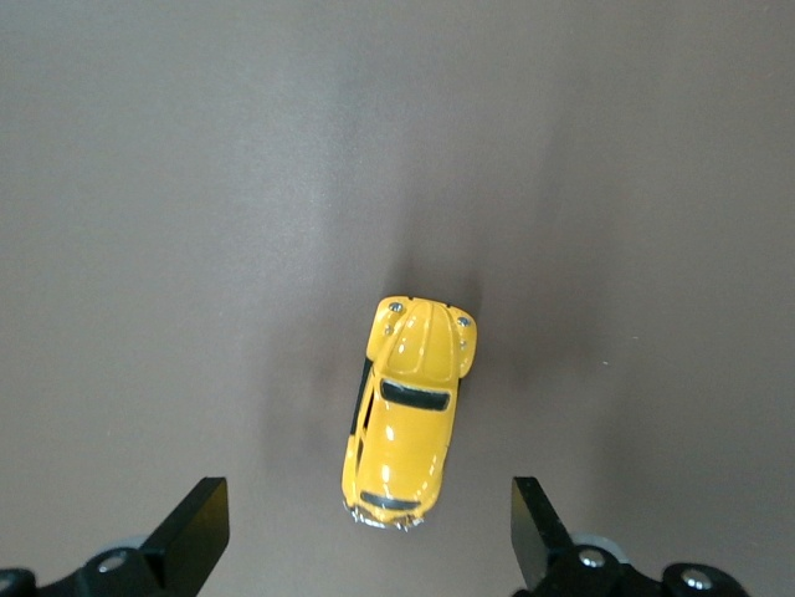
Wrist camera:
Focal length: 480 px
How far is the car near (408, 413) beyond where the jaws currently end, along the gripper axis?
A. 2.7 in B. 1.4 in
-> B
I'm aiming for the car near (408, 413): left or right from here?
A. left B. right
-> B
